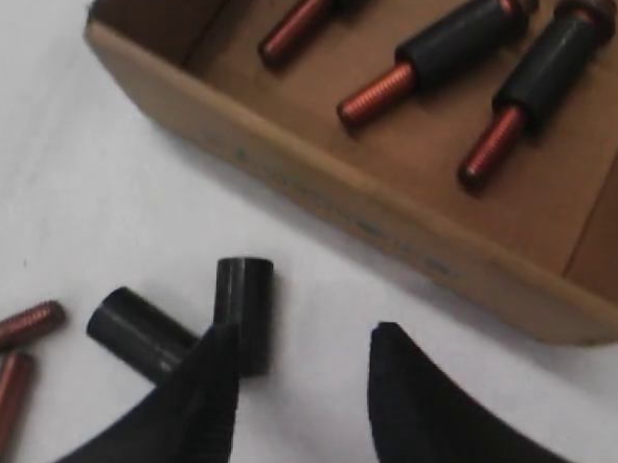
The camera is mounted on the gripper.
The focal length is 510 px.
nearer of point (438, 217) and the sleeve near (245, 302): point (438, 217)
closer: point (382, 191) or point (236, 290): point (382, 191)
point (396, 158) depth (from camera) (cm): 18.6
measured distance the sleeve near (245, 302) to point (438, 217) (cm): 6.2
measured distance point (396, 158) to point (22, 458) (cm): 15.6
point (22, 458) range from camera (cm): 15.9
